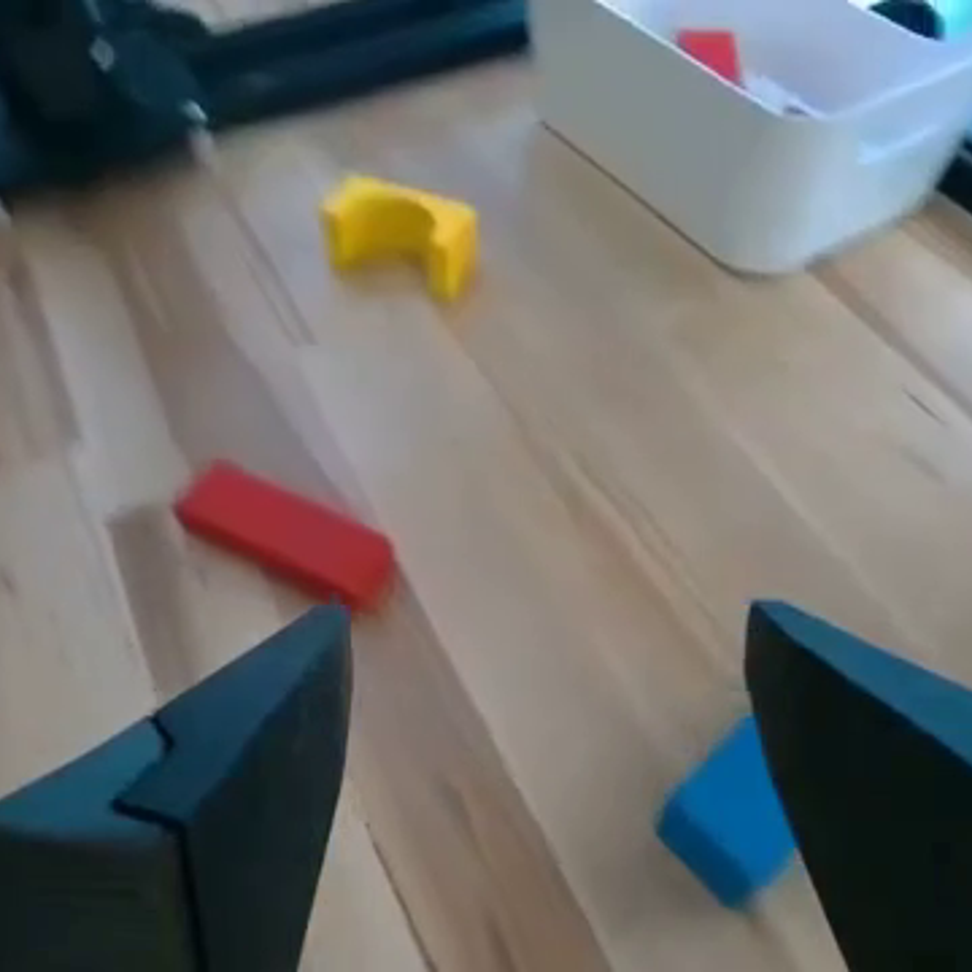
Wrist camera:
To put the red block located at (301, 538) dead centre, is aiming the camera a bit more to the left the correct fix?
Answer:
Yes
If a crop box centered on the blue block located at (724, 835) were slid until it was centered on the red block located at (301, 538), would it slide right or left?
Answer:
Left
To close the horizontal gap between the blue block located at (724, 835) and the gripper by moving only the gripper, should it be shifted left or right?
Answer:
Right
